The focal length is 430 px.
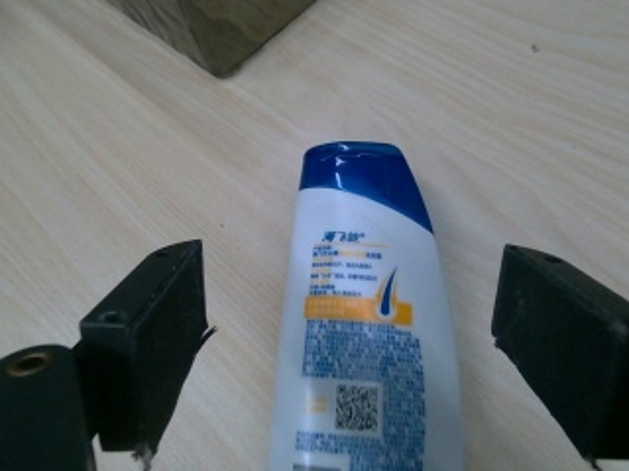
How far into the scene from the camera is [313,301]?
140mm

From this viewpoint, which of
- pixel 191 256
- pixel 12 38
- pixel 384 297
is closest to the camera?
pixel 191 256

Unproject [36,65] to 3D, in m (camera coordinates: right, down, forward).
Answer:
(-0.173, -0.106, 0.261)

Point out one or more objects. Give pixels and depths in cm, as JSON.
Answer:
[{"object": "bottle", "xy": [362, 314], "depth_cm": 13.7}]

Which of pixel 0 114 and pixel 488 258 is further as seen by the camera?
pixel 0 114

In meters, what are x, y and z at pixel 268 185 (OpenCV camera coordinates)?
(-0.022, -0.024, 0.204)

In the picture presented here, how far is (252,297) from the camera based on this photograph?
181 mm

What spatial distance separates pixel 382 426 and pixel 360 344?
2.4cm

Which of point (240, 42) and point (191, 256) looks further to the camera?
point (240, 42)

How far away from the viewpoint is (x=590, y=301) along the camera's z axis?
0.072 metres

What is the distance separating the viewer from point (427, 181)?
194 mm

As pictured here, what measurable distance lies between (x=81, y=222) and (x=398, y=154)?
155 mm

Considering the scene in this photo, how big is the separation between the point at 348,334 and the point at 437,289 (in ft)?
0.116

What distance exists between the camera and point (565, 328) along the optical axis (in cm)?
7.6

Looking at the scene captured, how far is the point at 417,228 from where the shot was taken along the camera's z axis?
0.501 ft

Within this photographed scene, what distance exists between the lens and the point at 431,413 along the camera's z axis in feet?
0.423

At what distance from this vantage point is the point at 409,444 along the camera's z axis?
0.123 metres
